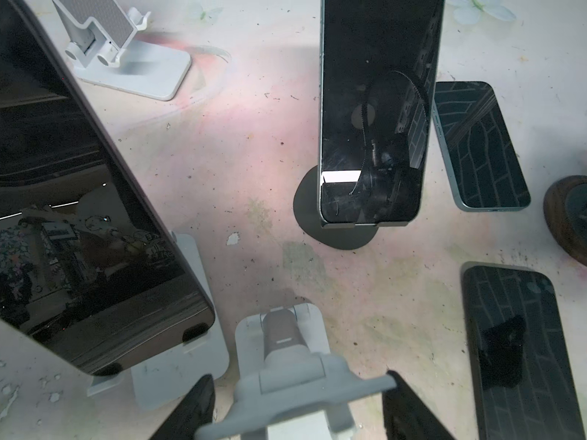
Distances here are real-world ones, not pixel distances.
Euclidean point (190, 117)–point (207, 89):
4.0 centimetres
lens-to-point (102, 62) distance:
24.9 centimetres
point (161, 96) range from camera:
27.2 centimetres
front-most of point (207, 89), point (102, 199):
Point (102, 199)
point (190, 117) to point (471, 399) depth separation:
9.5 centimetres
